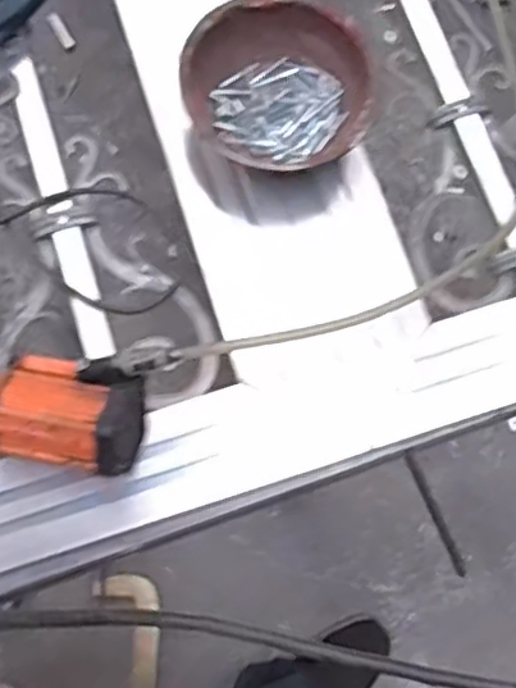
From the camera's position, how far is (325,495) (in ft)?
4.435

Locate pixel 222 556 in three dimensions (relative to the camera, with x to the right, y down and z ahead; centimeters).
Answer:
(-6.0, 35.4, 132.2)

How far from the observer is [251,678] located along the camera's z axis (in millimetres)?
1161

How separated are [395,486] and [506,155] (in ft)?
2.176

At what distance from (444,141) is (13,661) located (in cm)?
100.7

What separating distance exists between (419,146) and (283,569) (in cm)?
75.2

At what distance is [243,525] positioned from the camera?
1.328 metres

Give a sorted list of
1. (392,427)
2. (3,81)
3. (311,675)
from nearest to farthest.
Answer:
(392,427) < (3,81) < (311,675)

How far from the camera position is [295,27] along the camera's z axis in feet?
2.722

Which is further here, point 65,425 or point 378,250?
point 378,250

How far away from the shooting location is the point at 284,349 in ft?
2.655

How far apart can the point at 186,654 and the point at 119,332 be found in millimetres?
793

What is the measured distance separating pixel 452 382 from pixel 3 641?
87.1 centimetres

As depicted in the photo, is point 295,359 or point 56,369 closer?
point 56,369

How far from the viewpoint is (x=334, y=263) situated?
85.0cm

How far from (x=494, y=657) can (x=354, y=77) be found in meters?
0.961

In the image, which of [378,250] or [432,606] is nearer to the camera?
[378,250]

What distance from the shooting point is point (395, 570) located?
1.342 meters

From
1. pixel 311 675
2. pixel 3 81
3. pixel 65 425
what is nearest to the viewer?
pixel 65 425

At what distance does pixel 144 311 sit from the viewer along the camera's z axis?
0.823 meters

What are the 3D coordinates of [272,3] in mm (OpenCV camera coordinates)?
(14, -347, 799)

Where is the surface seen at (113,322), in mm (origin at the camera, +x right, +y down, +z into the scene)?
(-149, -23, 817)

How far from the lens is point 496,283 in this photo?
852 millimetres
